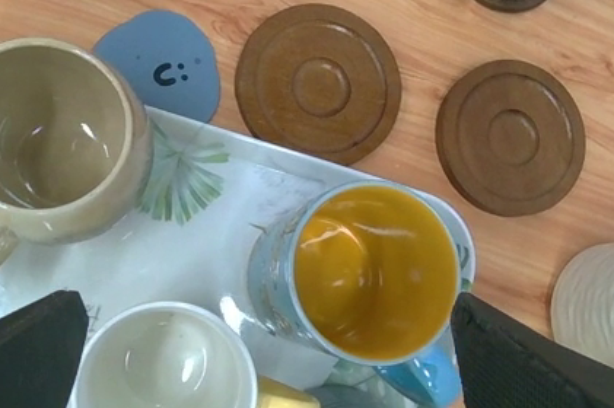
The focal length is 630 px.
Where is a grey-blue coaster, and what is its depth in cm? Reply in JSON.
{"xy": [156, 48], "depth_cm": 39.6}
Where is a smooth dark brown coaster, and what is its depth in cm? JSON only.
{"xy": [320, 89], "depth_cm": 41.1}
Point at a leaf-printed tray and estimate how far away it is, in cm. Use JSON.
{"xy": [229, 181], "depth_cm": 39.5}
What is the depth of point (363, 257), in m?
0.395
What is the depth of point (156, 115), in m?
0.377
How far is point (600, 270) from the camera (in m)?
0.402
